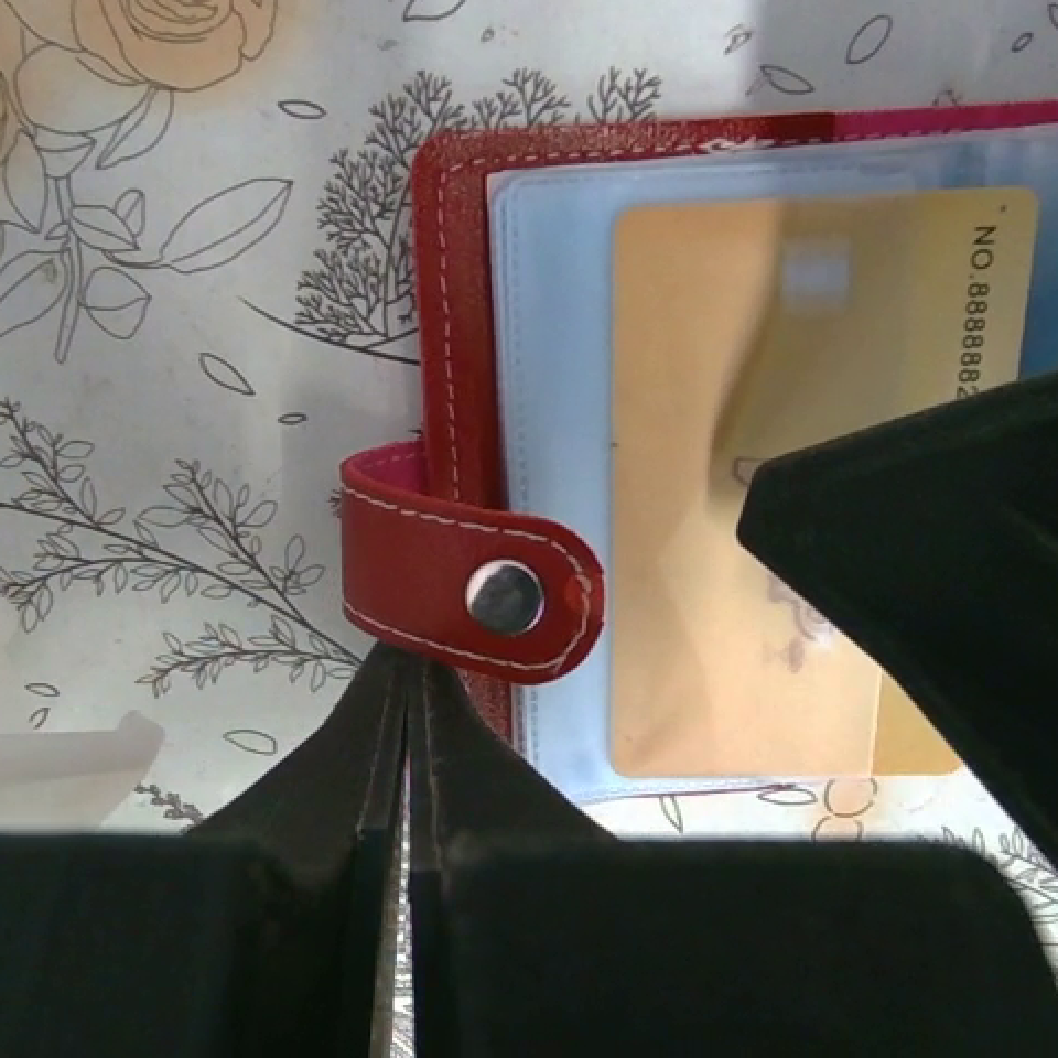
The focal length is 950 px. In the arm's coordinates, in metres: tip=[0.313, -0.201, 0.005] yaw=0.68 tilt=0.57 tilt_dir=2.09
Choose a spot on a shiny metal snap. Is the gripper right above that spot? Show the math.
Shiny metal snap: pixel (501, 585)
Where the gripper would land: (410, 652)
Offset right in the picture ≈ 0.009 m
Offset up in the picture ≈ 0.022 m
Picture right, in the arm's axes = (cos(yaw), sin(yaw)) = (cos(0.68), sin(0.68)) = (0.778, 0.629)
Picture up, in the arm's axes = (-sin(yaw), cos(yaw)) = (-0.629, 0.778)
Move = offset right × picture right + offset up × picture up = 0.009 × (0.778, 0.629) + 0.022 × (-0.629, 0.778) = (-0.007, 0.023) m
Goal = tip + move = (0.313, -0.201) + (-0.007, 0.023) = (0.306, -0.178) m
Length of the move = √((-0.007)² + 0.023²) = 0.024 m
Lined up (within 0.02 m)? 0.024 ≥ 0.02, so no
